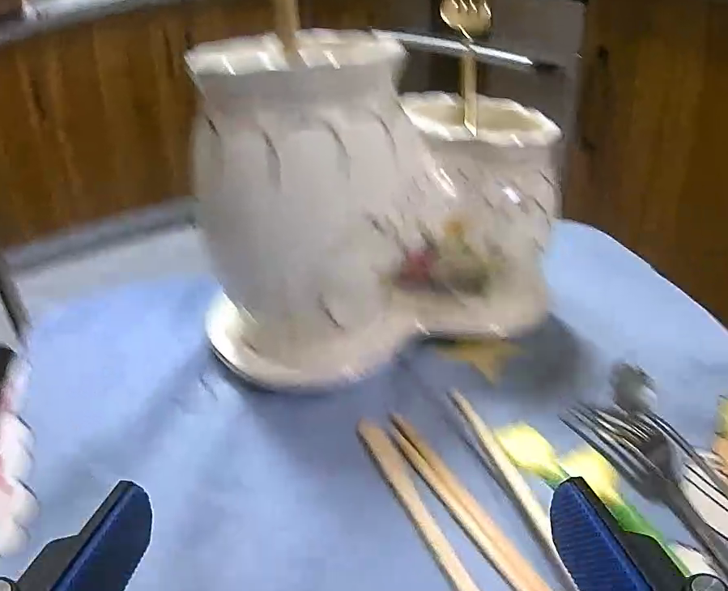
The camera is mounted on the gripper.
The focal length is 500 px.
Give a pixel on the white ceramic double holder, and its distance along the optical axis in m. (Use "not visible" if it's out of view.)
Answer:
(x=353, y=224), 0.18 metres
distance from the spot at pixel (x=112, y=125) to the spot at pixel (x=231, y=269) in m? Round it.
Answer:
Somewhere around 1.37 metres.
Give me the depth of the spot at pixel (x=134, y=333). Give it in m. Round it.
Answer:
Estimated at 0.25 metres.
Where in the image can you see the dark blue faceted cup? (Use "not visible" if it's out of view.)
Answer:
not visible
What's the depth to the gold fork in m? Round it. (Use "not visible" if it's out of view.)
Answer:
Maybe 0.25 metres.
